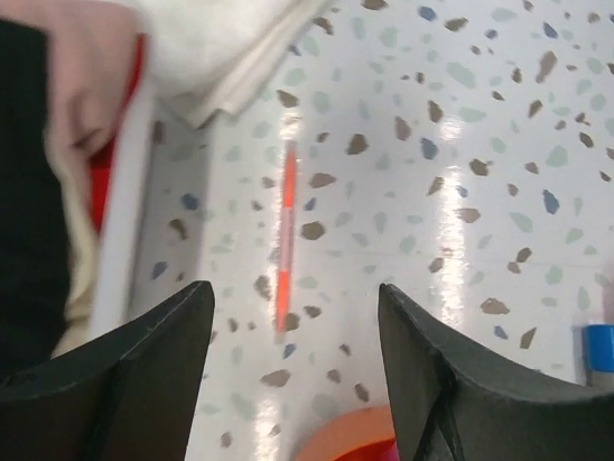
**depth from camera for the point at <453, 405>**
~6.8 cm

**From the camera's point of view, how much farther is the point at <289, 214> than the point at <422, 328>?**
~24.0 cm

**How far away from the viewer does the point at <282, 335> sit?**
~32.6 cm

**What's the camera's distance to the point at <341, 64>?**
~35.9 cm

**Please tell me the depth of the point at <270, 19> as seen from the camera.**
~33.9 cm

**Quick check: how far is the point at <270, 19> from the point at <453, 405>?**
~33.7 cm

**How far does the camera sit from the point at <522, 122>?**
~34.4 cm

